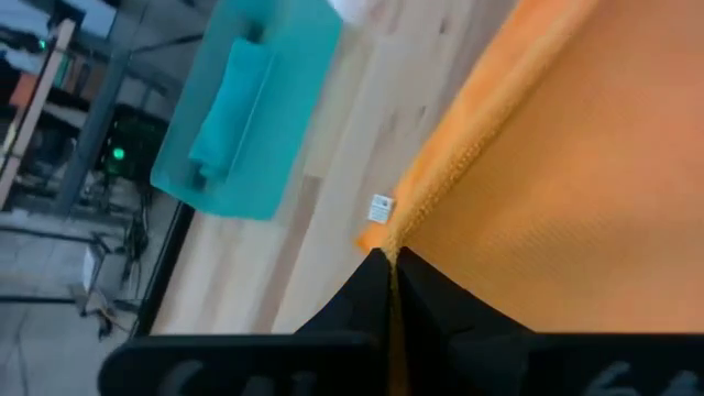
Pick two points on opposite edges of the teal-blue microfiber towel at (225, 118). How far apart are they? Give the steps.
Actual size: about 17.2 cm
Opposite edges: (203, 176), (256, 44)
Size in pixels = sqrt((256 - 203)^2 + (176 - 44)^2) = 142 px
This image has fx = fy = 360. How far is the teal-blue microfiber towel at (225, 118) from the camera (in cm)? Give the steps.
Distance from the camera = focal length * actual size / size in pixels = 360 * 17.2 / 142 = 43.6 cm
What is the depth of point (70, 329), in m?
2.590
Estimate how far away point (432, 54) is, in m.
0.290
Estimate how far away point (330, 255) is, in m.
0.302
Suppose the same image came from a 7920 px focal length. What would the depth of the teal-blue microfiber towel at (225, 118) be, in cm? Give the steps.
Distance from the camera = focal length * actual size / size in pixels = 7920 * 17.2 / 142 = 959.3 cm
